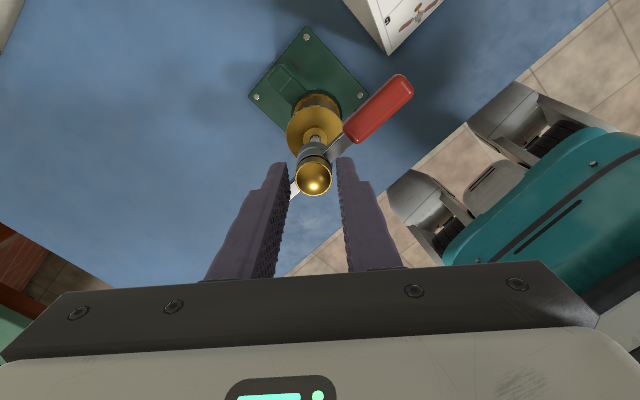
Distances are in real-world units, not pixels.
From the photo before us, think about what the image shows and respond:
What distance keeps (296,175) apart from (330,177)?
0.02m

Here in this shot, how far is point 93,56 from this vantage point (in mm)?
457

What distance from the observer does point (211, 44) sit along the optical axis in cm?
45.0

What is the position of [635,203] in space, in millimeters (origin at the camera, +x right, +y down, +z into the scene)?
(277, 3, 262)

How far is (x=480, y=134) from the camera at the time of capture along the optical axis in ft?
2.12

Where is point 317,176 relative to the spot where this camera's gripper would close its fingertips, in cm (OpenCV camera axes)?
(0.3, 0.2, -1.5)

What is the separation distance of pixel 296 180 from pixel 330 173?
0.076 feet

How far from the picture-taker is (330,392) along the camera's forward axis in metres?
0.05

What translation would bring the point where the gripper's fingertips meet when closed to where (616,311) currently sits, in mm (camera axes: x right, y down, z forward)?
(229, 101, 18)

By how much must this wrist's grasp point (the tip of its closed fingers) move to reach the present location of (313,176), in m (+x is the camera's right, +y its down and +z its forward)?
(0.001, 0.002, -0.015)

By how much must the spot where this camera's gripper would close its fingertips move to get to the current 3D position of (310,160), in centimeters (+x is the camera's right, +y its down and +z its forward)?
(-0.1, -0.9, -1.1)

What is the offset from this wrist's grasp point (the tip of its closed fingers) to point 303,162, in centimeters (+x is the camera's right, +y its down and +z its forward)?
(-0.6, -0.8, -0.9)

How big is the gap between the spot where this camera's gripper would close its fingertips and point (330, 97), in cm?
21.0

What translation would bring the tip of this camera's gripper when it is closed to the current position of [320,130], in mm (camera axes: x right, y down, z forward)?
(5, -49, 76)

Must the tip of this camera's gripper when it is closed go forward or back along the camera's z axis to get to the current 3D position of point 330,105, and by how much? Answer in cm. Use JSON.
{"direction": "forward", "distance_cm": 14.1}

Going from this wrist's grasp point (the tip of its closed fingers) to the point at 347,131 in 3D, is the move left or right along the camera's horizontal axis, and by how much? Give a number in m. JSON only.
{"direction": "right", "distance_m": 0.023}

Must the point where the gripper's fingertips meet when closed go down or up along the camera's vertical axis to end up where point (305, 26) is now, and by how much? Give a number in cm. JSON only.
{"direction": "up", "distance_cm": 23.4}

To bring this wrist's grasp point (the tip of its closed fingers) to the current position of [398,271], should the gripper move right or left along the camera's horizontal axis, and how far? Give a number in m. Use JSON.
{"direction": "right", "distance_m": 0.025}

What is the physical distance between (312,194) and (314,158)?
24 mm

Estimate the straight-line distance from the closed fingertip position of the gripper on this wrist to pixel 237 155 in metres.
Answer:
0.35
